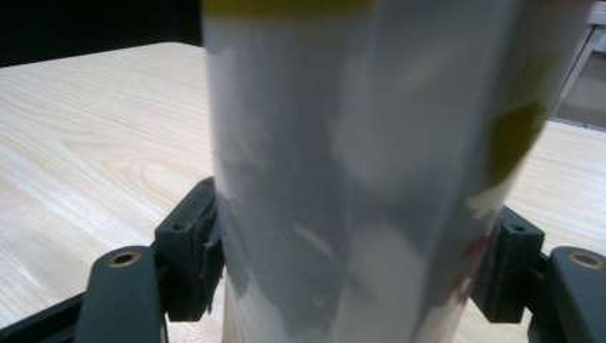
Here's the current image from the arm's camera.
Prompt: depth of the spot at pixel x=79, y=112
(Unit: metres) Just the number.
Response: 0.331

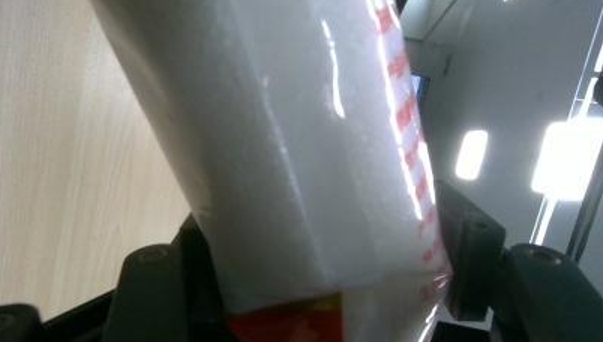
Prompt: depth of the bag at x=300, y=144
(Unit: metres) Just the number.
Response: 0.065

